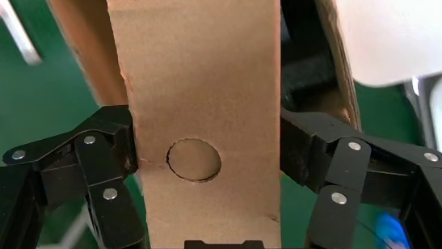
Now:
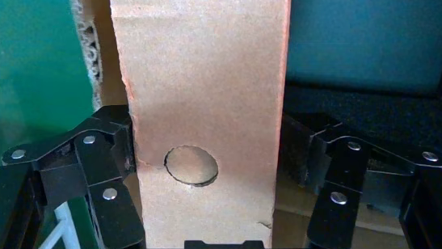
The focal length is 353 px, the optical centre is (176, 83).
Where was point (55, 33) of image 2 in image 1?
[70, 108]
